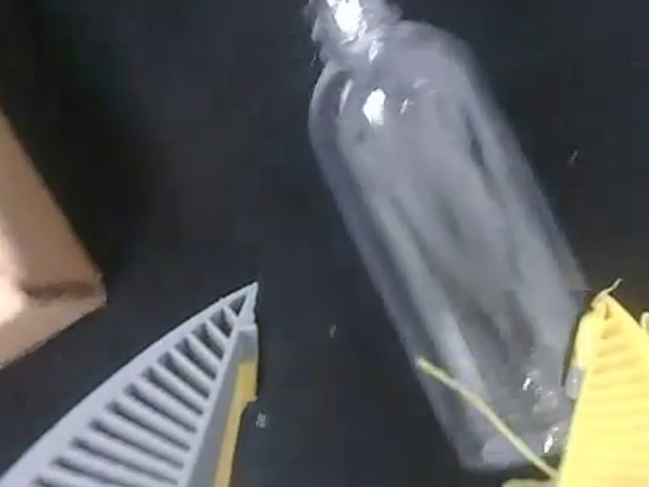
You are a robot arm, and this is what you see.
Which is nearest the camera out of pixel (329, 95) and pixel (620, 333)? Pixel (620, 333)
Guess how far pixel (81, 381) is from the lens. Approx. 191mm
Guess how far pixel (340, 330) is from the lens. Approx. 188mm
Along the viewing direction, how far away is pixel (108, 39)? Approx. 198mm
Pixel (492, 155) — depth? Approx. 190mm
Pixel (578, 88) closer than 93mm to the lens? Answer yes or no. No
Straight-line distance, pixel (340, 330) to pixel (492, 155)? Approx. 62mm
